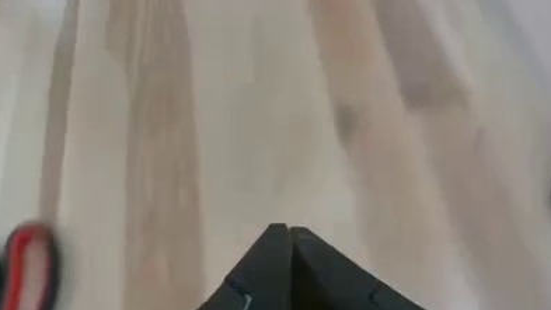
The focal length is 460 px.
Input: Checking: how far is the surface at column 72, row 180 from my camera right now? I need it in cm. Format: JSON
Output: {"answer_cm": 28.0}
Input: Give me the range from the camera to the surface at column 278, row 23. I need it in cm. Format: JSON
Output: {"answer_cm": 32.8}
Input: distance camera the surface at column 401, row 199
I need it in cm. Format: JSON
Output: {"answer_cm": 25.5}
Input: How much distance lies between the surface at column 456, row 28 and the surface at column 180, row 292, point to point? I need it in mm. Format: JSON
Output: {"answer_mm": 242}
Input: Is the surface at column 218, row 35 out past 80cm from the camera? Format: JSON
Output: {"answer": false}
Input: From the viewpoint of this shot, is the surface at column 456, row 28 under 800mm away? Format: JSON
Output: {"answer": true}
